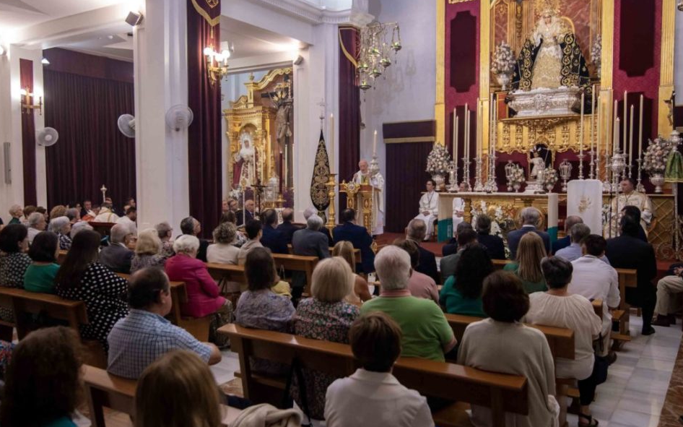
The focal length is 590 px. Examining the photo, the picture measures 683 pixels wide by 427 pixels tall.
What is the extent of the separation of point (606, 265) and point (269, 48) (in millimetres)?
8682

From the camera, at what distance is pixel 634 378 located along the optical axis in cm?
413

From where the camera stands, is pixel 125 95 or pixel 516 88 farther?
pixel 125 95

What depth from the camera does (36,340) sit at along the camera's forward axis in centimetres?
169

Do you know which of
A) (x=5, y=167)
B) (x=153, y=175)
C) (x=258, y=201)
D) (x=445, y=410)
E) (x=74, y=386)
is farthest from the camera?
(x=258, y=201)

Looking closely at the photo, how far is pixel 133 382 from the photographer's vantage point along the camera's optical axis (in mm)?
2456

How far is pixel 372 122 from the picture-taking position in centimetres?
1301

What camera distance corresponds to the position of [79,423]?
313 cm

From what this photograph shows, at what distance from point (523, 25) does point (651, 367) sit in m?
8.64

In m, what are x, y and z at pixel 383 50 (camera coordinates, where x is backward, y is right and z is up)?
(-11.88, 0.84, 3.27)

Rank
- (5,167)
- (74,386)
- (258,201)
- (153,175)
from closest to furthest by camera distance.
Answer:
(74,386), (153,175), (5,167), (258,201)

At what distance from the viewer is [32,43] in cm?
1015

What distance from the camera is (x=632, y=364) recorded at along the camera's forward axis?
175 inches

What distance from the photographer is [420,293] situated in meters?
3.62

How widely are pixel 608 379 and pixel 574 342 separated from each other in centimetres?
143

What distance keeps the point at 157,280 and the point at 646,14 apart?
1030 centimetres

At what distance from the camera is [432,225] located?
10.9 metres

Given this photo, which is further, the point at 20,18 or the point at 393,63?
the point at 393,63

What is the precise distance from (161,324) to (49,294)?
166cm

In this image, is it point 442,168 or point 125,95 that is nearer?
point 442,168

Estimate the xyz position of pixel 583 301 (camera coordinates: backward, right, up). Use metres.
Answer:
(-3.21, 1.32, -0.48)

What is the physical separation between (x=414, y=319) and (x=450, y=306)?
2.76 feet

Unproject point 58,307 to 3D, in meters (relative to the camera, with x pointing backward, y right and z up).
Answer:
(-3.64, -1.74, -0.58)
